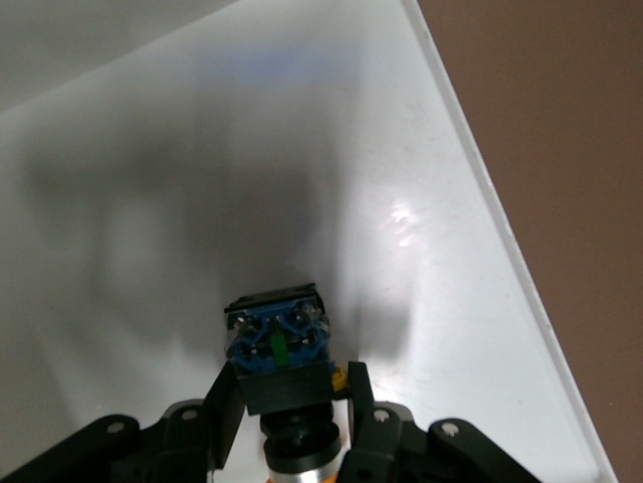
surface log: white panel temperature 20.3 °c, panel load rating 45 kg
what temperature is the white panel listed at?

20.3 °c

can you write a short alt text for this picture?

a black robotic gripper with a small blue and black part between its fingers, above a shiny white surface with a brown area to the right.

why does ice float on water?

ice is less dense than liquid water because its molecules spread out into an open crystal structure when it freezes.

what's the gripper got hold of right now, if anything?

it seems to be holding a small black and blue blocky part with a bit of green on it, on top of a black round piece.

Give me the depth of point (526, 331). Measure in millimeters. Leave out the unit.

177

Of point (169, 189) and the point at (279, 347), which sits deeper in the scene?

point (169, 189)

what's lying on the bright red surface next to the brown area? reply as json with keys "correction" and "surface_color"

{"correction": "the surface next to the brown area isn't red, it's white", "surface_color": "white"}

